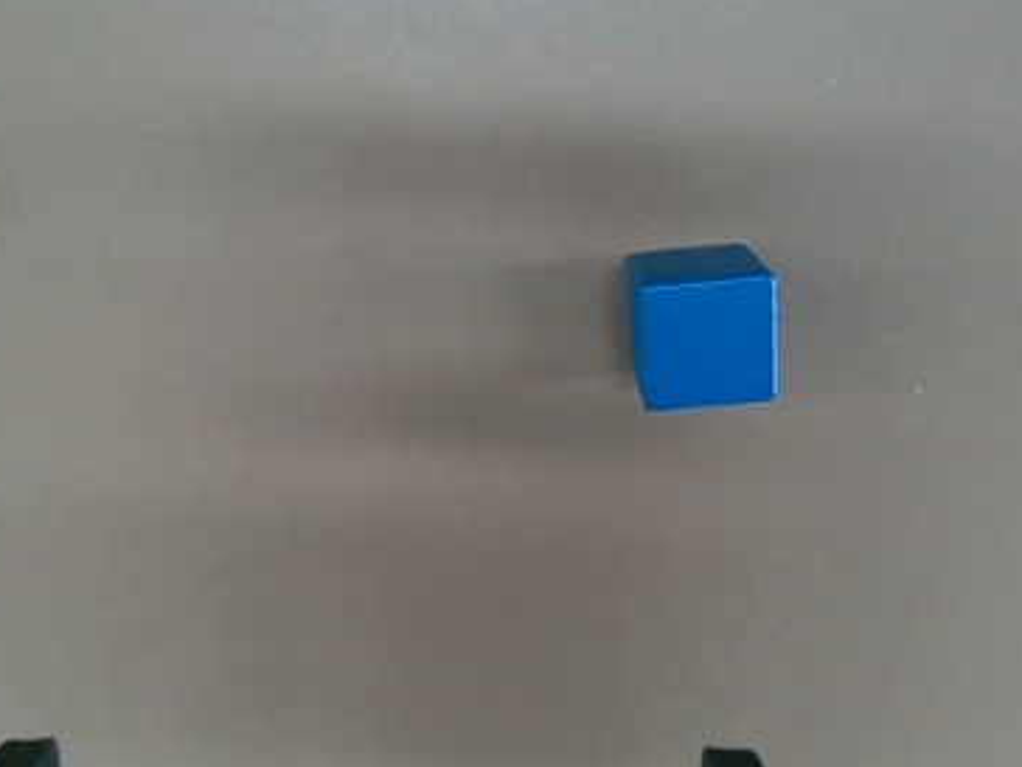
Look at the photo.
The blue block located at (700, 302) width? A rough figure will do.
51 mm
